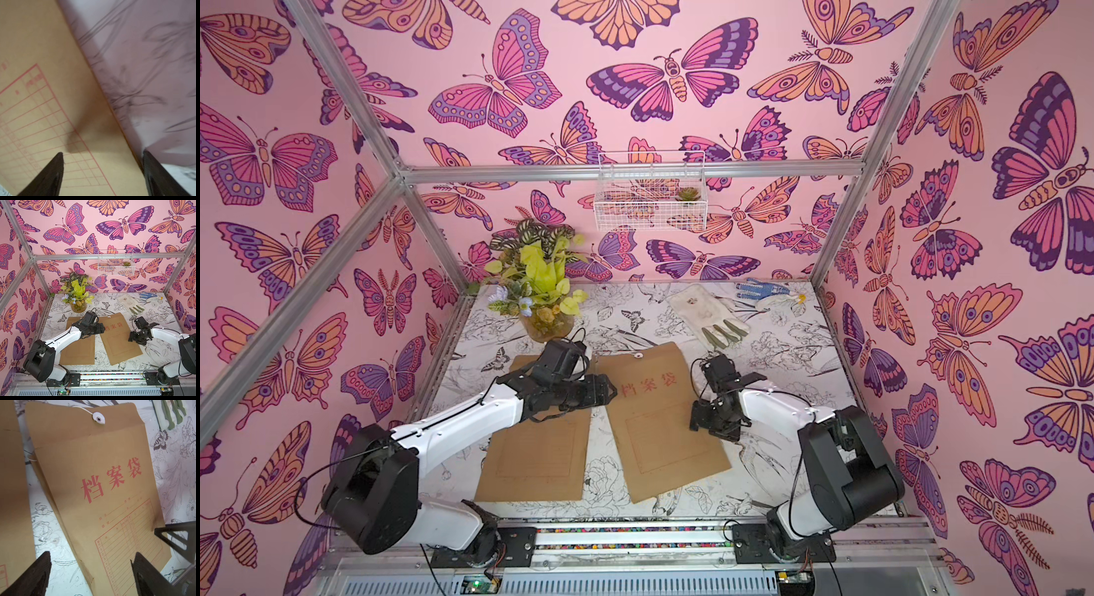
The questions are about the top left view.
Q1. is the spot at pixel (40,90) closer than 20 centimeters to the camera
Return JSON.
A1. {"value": true}

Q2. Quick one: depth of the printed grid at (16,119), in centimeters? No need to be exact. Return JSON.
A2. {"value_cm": 11}

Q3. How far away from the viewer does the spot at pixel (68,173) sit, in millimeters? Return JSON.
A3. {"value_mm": 125}

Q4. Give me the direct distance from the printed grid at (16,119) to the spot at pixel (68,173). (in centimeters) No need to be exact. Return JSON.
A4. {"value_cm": 8}

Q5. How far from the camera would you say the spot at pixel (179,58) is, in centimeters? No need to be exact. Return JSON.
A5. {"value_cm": 6}

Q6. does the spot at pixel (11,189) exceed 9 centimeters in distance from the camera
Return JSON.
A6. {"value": true}

